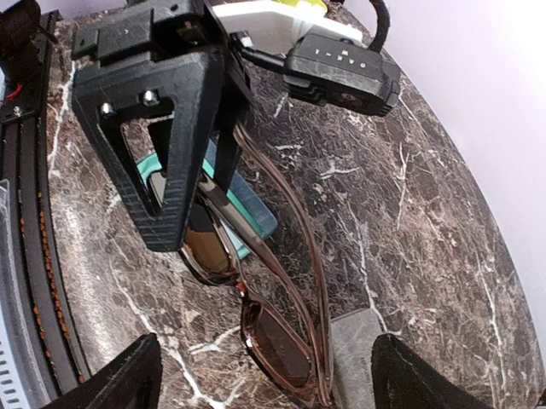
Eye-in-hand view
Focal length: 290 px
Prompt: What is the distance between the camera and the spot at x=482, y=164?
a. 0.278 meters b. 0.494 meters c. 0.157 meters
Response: b.

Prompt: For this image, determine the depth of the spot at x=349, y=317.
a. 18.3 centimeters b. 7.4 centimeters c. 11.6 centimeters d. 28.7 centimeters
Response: d.

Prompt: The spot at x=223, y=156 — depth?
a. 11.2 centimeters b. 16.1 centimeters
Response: b.

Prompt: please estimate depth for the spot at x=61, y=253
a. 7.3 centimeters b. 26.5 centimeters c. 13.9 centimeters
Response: b.

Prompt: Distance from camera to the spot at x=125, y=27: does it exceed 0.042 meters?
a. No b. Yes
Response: b.

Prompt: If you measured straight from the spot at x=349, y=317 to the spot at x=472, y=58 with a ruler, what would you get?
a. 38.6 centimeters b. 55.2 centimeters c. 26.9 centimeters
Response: b.

